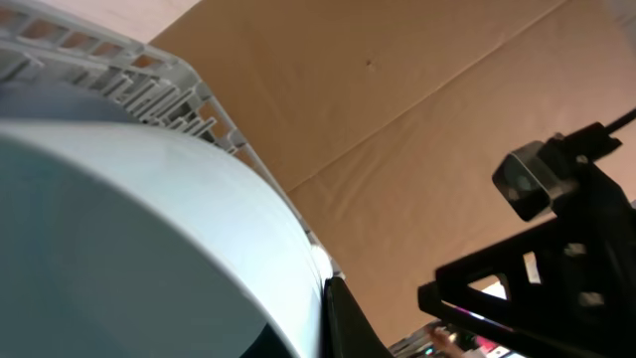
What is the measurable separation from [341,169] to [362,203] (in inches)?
3.19

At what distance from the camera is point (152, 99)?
18.09 inches

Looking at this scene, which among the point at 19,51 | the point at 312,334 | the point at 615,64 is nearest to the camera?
the point at 312,334

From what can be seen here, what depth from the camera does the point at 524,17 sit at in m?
0.581

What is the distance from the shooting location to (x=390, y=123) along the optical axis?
632 mm

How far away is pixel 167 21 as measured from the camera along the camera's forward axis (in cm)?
62.3

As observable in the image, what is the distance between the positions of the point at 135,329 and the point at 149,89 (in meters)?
0.404

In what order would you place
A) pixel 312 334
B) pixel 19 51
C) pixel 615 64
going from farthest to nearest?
pixel 615 64 > pixel 19 51 > pixel 312 334

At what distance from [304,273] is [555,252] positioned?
0.147 metres

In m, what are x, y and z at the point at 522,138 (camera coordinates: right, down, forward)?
(0.383, -0.077, 0.608)

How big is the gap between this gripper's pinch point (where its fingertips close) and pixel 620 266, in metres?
0.141

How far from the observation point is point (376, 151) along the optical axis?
64.2 cm

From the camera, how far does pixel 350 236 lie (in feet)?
2.207

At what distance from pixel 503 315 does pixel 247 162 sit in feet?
1.516

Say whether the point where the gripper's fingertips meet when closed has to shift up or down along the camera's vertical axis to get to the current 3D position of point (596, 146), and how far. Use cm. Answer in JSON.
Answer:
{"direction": "up", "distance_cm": 5.3}

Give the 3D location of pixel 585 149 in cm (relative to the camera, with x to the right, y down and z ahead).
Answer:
(16.0, -1.8, 19.3)

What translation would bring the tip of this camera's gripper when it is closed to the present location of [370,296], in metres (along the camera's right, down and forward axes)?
(0.107, 0.217, 0.595)

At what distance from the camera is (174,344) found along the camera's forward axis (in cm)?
12.1

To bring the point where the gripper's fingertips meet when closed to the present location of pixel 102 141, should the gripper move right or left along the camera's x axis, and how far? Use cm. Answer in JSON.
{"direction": "left", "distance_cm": 4.6}

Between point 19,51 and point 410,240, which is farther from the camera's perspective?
point 410,240

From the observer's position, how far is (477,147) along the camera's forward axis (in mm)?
619

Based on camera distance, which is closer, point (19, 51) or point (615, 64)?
point (19, 51)

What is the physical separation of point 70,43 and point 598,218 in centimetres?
42.5

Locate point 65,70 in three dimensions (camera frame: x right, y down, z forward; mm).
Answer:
(-244, -104, 305)

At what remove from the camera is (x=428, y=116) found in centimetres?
62.1

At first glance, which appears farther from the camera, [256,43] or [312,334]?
[256,43]

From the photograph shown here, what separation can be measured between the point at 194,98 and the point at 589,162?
1.701 feet
